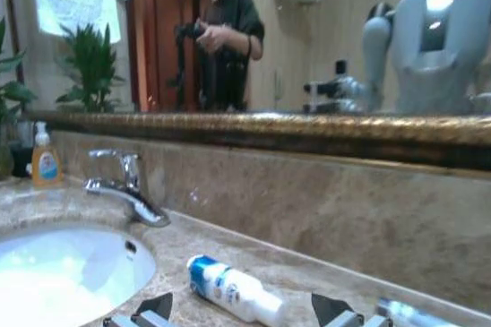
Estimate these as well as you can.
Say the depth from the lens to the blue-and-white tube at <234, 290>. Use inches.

14.0

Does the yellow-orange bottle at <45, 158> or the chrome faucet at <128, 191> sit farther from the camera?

yellow-orange bottle

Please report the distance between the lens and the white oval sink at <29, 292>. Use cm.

48.1

